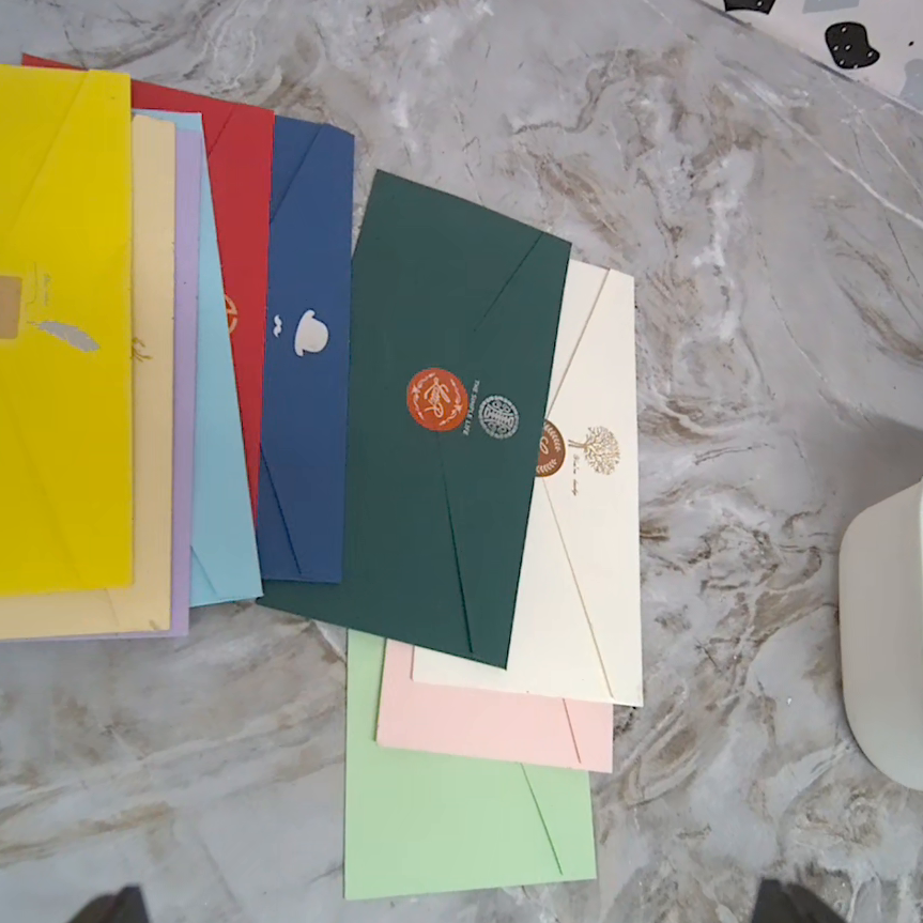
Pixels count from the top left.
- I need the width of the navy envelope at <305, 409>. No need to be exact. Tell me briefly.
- The navy envelope at <305, 409> is roughly 36 mm across.
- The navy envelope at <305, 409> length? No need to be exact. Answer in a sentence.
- The physical length of the navy envelope at <305, 409> comes to roughly 217 mm.
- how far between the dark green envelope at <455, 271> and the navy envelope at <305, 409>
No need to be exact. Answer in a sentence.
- Taking depth into account, the dark green envelope at <455, 271> and the navy envelope at <305, 409> are 109 mm apart.
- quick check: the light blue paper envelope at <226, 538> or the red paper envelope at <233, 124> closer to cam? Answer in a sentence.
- Between the light blue paper envelope at <226, 538> and the red paper envelope at <233, 124>, the one more in the foreground is the light blue paper envelope.
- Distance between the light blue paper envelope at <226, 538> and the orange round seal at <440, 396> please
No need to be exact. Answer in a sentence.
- Taking depth into account, the light blue paper envelope at <226, 538> and the orange round seal at <440, 396> are 119 mm apart.
